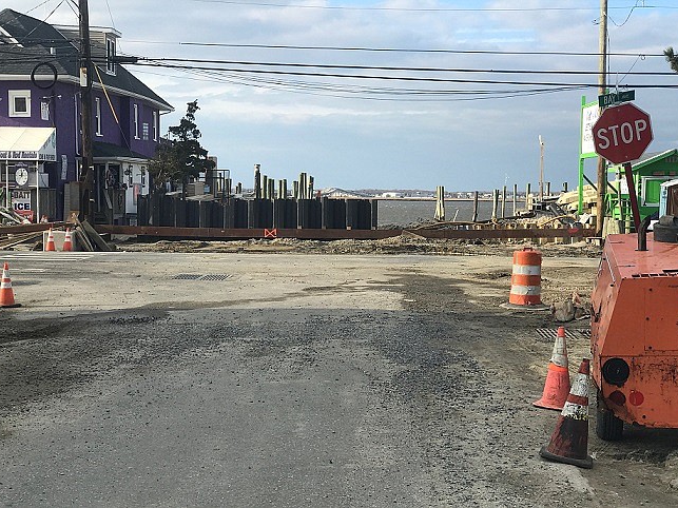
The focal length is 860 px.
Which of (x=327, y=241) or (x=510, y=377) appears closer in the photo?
(x=510, y=377)

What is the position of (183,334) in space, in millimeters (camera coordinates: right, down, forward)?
(-1923, 1001, 10706)

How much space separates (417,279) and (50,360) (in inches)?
374

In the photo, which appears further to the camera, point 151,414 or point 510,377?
point 510,377

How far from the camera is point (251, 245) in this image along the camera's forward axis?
29004mm

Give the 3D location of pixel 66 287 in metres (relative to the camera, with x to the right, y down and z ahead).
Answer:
(-4.94, 0.60, 15.68)

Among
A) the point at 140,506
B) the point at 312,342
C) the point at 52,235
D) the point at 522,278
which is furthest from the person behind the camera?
the point at 52,235

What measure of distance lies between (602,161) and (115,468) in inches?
1052

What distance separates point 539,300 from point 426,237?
647 inches

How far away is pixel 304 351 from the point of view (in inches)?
379

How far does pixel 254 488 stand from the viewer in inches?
208

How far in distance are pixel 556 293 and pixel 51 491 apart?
11657 mm

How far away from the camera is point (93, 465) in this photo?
5693 millimetres

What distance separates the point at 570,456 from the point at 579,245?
79.8 feet

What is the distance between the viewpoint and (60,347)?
9.96 metres

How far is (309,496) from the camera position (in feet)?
16.9

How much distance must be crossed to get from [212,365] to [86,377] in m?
1.26

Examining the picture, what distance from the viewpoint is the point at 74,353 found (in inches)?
376

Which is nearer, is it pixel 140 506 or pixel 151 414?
pixel 140 506

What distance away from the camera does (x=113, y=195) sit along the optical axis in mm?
41170

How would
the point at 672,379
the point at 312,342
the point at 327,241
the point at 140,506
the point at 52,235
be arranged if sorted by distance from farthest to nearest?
the point at 327,241
the point at 52,235
the point at 312,342
the point at 672,379
the point at 140,506

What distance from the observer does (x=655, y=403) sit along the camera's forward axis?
590cm

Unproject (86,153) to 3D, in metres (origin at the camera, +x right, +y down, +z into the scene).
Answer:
(-8.58, -3.43, 29.40)
